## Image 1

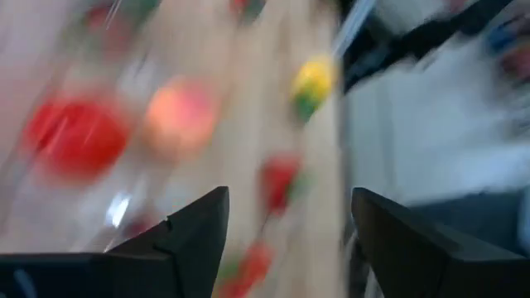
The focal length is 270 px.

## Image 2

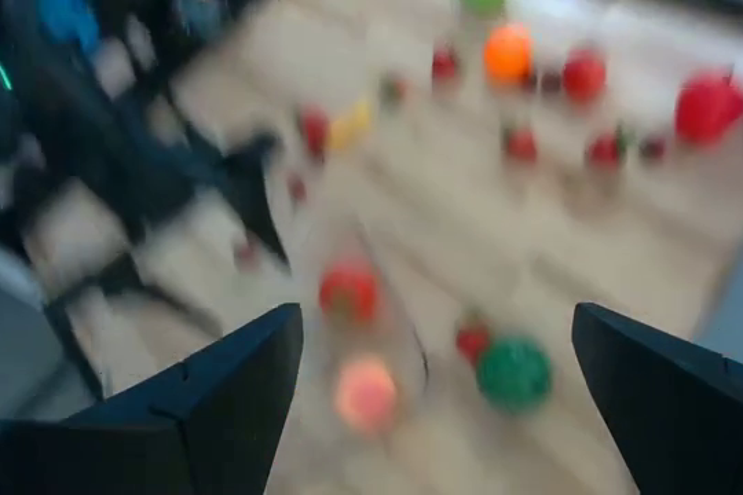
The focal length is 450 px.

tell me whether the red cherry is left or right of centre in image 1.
Left
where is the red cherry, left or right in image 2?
Right
